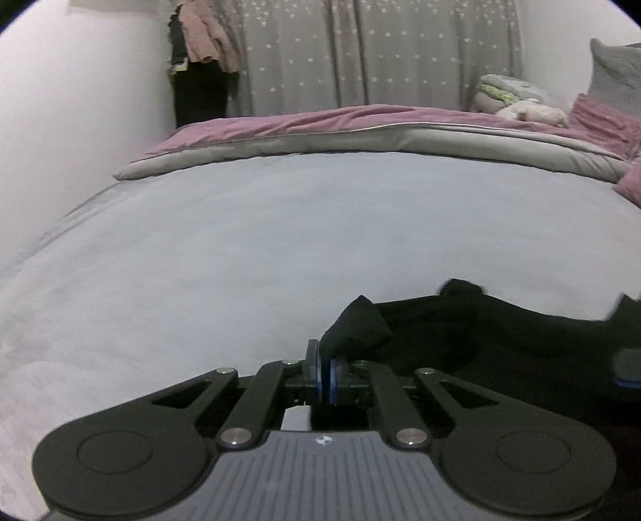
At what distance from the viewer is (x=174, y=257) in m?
0.356

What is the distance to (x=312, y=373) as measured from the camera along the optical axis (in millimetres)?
107

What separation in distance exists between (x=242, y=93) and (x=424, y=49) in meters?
1.412

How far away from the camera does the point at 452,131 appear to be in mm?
655

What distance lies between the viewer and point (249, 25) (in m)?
1.622

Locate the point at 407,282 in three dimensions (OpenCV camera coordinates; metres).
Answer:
(0.079, 0.005, 0.273)

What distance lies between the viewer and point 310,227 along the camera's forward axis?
385mm

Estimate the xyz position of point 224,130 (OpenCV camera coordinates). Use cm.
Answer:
(-31.7, -47.3, 84.7)

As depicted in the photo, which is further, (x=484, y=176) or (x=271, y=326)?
(x=484, y=176)

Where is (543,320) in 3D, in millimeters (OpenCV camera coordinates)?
(172, 34, 186)

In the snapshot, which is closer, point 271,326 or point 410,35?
point 271,326

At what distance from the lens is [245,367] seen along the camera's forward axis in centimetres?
20.6

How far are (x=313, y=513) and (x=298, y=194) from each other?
49.8cm

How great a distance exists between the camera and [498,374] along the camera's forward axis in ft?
0.546

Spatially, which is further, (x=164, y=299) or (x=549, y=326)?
(x=164, y=299)

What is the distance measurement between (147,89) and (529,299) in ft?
7.714

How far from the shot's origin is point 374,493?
0.141 feet

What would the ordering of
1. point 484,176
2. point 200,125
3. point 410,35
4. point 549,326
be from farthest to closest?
point 410,35 → point 200,125 → point 484,176 → point 549,326

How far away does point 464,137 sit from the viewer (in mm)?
645

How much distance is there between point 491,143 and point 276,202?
578mm

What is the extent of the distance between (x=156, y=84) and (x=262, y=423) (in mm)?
2425

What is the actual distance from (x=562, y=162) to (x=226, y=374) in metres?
0.918

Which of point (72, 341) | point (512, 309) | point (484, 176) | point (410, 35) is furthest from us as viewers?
point (410, 35)
